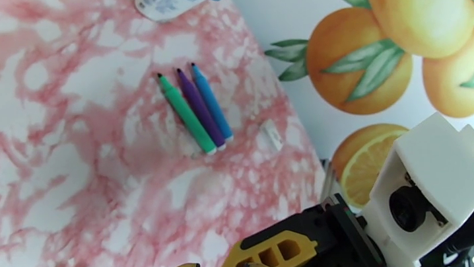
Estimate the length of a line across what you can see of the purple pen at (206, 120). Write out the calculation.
Real span ≈ 12.3 cm
Edge pixels: (177, 69), (223, 149)
Span in pixels = √((223 − 177)² + (149 − 69)²) = 92 px
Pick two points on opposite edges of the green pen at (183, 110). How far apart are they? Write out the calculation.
Real span ≈ 12.2 cm
Edge pixels: (158, 73), (213, 153)
Span in pixels = √((213 − 158)² + (153 − 73)²) = 97 px
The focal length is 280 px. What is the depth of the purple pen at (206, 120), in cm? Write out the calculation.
Distance from the camera = focal length × real span / span in pixels = 280 × 12.3 / 92 = 37.4 cm
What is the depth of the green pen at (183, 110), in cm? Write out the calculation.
Distance from the camera = focal length × real span / span in pixels = 280 × 12.2 / 97 = 35.2 cm
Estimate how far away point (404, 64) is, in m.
0.521
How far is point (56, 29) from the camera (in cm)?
23.7
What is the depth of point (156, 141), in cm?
30.9
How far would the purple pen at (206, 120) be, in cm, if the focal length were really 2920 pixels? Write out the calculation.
Distance from the camera = focal length × real span / span in pixels = 2920 × 12.3 / 92 = 390.4 cm
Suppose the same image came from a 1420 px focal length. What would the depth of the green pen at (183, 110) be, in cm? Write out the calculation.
Distance from the camera = focal length × real span / span in pixels = 1420 × 12.2 / 97 = 178.6 cm
